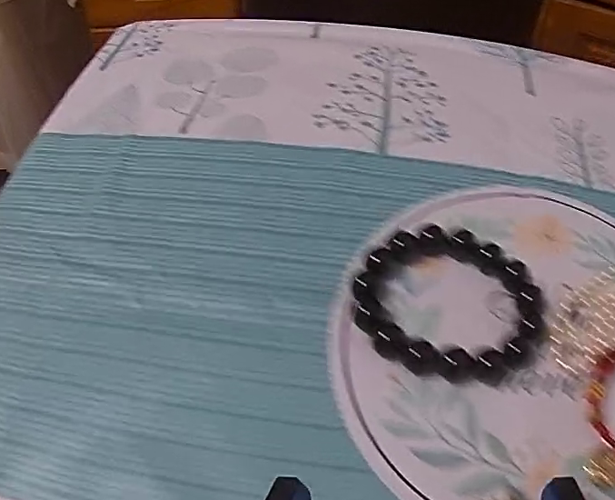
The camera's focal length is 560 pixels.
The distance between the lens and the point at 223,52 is 40.8 centimeters.
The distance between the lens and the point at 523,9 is 78.4 centimeters.
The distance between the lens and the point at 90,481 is 21.4 centimeters.
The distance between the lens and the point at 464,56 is 39.7 centimeters.
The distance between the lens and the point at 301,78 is 37.9 centimeters.
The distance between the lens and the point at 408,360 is 23.6 centimeters.
